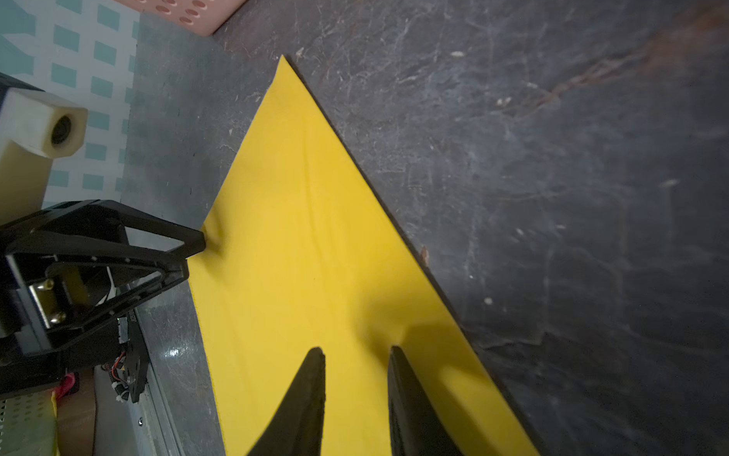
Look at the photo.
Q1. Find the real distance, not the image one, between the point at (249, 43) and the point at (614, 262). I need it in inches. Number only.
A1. 9.0

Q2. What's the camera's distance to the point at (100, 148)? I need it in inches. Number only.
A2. 20.2

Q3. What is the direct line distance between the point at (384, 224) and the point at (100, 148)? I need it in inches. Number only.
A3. 27.8

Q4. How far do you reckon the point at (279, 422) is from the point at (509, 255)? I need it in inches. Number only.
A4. 3.0

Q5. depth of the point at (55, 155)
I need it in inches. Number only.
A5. 6.1

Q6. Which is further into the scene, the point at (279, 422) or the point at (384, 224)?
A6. point at (384, 224)

